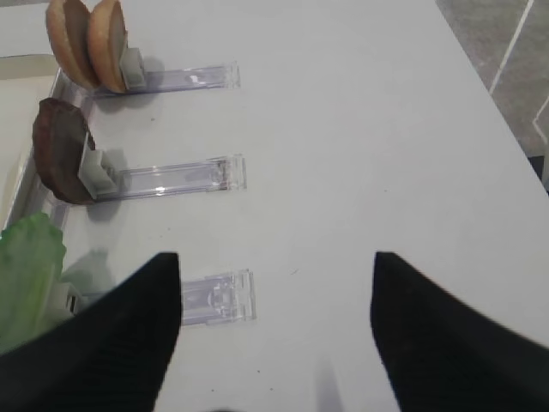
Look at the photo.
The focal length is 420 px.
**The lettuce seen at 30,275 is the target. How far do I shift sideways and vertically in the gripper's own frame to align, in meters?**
Left by 0.161 meters / down by 0.084 meters.

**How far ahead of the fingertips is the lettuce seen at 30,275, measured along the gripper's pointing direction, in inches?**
Roughly 5.3 inches.

